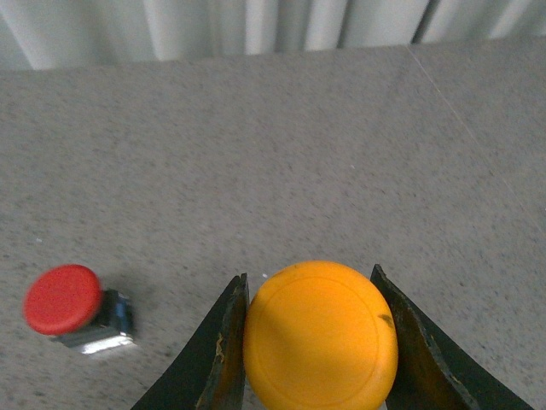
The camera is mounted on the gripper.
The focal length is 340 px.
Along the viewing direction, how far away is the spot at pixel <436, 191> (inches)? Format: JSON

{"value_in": 13.3}

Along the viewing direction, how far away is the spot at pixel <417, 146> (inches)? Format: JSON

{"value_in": 14.7}

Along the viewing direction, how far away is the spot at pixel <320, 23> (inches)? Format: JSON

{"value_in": 16.7}

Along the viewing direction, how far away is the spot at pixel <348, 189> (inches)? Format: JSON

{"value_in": 13.1}

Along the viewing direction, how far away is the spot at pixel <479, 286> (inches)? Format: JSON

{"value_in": 11.2}

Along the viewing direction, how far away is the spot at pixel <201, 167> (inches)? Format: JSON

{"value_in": 12.9}

